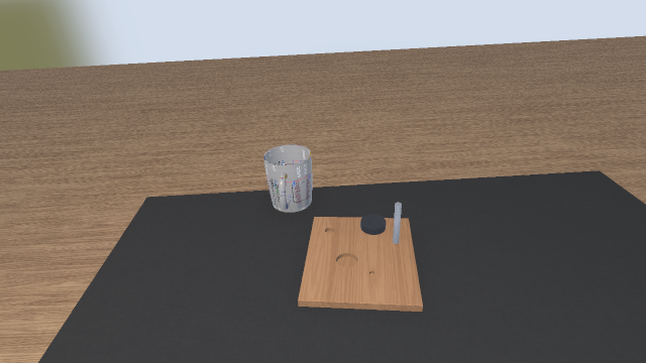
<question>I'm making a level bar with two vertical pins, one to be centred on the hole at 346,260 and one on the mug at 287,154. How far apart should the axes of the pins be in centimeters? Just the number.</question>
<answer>18.2</answer>
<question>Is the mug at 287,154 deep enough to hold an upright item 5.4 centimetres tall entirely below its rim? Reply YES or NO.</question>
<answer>YES</answer>
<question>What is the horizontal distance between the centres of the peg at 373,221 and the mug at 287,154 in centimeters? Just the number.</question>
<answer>15.6</answer>
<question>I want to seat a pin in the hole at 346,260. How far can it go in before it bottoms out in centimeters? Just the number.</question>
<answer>0.6</answer>
